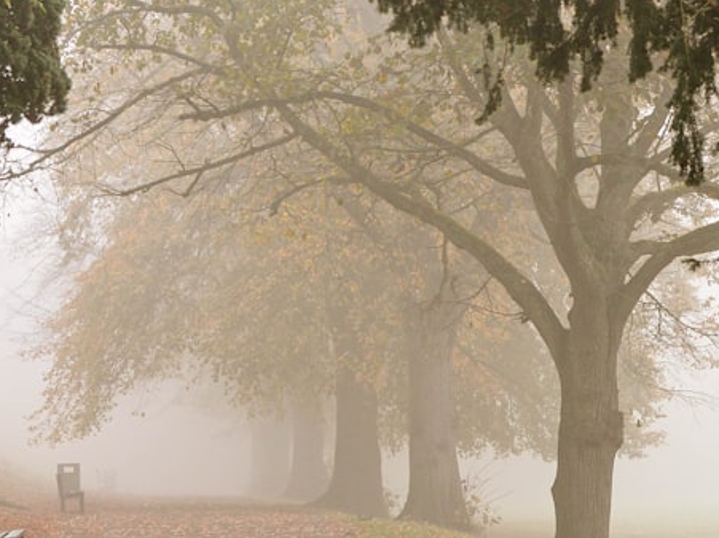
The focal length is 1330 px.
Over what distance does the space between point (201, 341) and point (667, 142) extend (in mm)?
14017

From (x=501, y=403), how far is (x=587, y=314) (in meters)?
16.4

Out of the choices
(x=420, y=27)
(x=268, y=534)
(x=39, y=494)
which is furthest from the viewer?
(x=39, y=494)

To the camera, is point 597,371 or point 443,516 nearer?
point 597,371

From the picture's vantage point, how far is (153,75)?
27.5m

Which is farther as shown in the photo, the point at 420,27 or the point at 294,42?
the point at 294,42

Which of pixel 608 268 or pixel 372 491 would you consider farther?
pixel 372 491

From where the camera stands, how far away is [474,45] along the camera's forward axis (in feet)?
55.5

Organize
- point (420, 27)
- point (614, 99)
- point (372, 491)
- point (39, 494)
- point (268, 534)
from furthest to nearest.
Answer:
point (39, 494), point (372, 491), point (268, 534), point (614, 99), point (420, 27)

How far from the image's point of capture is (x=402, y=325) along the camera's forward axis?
1149 inches

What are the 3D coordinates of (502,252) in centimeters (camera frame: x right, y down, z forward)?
(282, -33, 2659)

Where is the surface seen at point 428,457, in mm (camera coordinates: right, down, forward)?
(1394, 3877, 27423)

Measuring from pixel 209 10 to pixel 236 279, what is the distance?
1286 cm

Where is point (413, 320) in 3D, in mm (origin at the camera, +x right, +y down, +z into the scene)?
(1119, 1084, 27916)

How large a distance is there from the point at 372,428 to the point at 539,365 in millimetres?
4713

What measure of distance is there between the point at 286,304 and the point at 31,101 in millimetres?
20371

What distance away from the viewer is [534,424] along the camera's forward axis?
34.6m

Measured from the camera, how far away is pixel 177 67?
95.9ft

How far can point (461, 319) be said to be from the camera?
91.5 ft

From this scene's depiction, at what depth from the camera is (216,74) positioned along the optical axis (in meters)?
19.1

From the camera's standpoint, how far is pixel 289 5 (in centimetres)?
1850

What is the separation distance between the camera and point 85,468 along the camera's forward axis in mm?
70552

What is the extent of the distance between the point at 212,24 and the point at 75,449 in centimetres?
5654
